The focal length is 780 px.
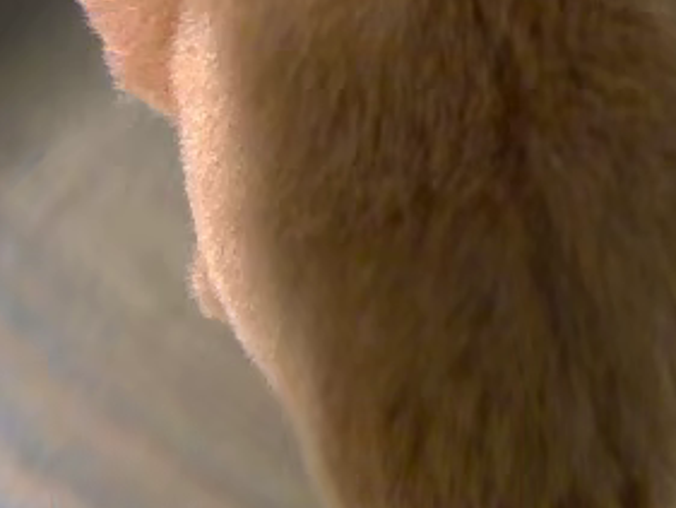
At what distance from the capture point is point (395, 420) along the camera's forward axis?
0.232ft

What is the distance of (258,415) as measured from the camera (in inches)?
12.01

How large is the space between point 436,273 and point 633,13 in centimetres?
3.1

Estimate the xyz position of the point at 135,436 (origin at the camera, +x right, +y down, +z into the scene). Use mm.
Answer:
(-67, 62, 293)

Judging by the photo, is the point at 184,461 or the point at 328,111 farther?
the point at 184,461

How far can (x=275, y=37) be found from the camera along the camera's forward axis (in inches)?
2.97

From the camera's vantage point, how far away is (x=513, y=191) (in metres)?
0.069

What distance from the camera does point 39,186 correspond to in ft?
0.970

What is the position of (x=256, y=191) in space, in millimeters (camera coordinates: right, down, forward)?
(-7, -6, 76)

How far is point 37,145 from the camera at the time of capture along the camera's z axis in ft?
0.976

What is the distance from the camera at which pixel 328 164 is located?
73 mm

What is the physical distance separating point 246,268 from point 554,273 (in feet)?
0.096

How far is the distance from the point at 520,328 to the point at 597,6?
0.031 meters

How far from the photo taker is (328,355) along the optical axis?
7.3cm

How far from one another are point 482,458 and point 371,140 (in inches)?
1.18

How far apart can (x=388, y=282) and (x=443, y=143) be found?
0.014 m

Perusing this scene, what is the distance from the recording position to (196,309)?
0.304 metres

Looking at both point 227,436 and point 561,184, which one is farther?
point 227,436

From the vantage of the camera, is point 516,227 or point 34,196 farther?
point 34,196

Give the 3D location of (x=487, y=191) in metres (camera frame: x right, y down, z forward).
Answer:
(0.013, -0.006, 0.069)
